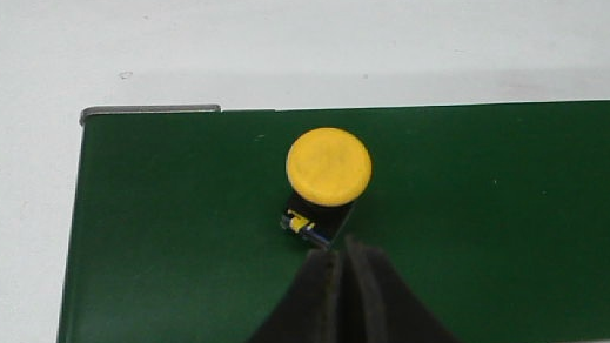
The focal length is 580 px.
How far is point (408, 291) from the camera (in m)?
0.097
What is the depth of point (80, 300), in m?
0.290
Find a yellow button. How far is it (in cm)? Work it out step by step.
Position in the image: (328, 166)
Edges: (286, 166), (370, 166)
Apparent size = 370 - 286 = 84 px
Real size ≈ 4.0 cm
Distance from the camera = focal length · real size / apparent size = 580 · 4.0 / 84 = 27.6 cm
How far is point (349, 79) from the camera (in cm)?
44.9
